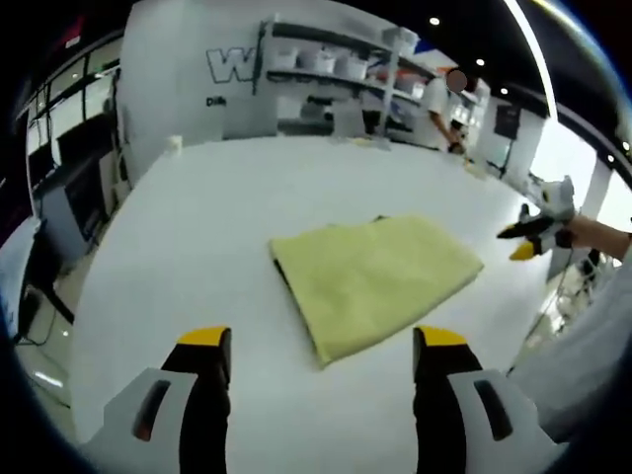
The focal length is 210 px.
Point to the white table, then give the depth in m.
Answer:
(189,228), 0.349 m

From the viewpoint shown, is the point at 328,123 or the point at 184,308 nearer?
the point at 184,308

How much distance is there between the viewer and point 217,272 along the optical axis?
28.5 cm

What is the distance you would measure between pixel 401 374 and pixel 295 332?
140 millimetres

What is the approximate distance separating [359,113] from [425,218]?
204.2 centimetres

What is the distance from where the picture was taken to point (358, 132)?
199.4 cm

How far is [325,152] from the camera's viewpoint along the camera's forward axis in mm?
810

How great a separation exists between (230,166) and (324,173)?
301 millimetres

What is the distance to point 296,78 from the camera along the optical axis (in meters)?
2.11

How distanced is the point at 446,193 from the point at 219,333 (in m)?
0.83

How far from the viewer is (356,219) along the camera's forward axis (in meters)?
0.44

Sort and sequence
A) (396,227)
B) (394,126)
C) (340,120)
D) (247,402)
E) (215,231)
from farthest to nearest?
(394,126), (340,120), (396,227), (215,231), (247,402)

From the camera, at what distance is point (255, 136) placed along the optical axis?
1567 mm

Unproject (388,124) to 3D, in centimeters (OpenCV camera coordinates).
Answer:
(96.4, -160.4, 257.7)

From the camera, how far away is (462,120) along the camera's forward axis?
9.560 feet

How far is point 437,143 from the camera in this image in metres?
1.45

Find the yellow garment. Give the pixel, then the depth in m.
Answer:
(380, 280), 0.309 m

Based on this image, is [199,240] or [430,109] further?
[430,109]

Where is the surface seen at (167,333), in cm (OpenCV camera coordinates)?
(-19.4, 12.1, 19.2)
